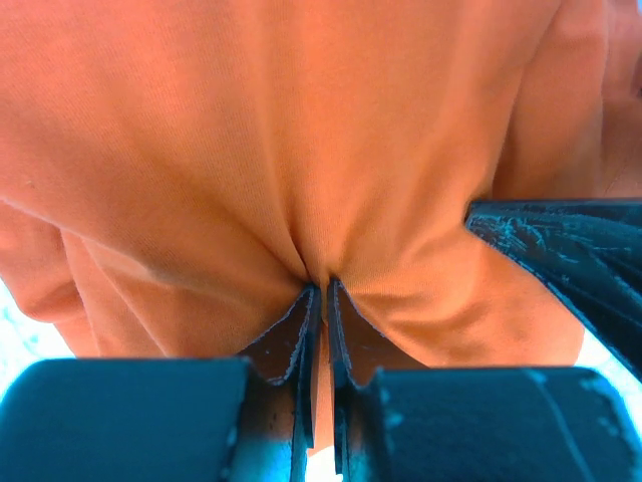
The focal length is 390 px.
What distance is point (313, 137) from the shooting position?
11.6 centimetres

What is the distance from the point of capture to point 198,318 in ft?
0.408

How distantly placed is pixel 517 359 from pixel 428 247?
0.221 feet

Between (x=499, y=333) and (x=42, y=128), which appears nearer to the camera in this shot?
(x=42, y=128)

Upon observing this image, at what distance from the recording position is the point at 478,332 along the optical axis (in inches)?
6.22

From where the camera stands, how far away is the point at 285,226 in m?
0.125

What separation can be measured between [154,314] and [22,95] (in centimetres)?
6.7

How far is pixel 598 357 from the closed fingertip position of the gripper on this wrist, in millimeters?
179

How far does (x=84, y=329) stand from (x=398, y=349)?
0.375 ft

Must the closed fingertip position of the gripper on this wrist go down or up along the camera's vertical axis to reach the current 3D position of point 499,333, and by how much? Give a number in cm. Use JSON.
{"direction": "down", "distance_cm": 1.8}

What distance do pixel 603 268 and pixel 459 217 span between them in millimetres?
44

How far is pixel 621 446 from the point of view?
3.0 cm

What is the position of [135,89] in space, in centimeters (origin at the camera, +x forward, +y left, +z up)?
(10.0, 4.9, 3.9)

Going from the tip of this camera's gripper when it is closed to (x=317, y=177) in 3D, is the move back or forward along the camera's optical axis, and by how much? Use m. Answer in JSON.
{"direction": "back", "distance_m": 0.029}

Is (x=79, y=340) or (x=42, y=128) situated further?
(x=79, y=340)

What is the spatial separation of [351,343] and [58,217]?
0.085m

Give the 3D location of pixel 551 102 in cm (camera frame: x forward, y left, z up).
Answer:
(13.0, -7.5, 4.6)

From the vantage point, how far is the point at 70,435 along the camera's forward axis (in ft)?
0.100

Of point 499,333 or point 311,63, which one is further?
point 499,333

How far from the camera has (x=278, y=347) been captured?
86 millimetres

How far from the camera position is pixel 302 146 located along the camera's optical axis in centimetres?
11.6

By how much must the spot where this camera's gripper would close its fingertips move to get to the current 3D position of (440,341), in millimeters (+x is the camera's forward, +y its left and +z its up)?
(8, -48, -21)

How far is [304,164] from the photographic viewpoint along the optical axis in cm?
11.8

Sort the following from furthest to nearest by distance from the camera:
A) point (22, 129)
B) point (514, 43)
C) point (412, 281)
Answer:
point (412, 281) > point (514, 43) > point (22, 129)

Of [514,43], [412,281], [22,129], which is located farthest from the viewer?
[412,281]

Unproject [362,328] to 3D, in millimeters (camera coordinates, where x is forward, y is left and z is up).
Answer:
(98, -9, -21)

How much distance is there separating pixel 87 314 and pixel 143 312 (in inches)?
0.97
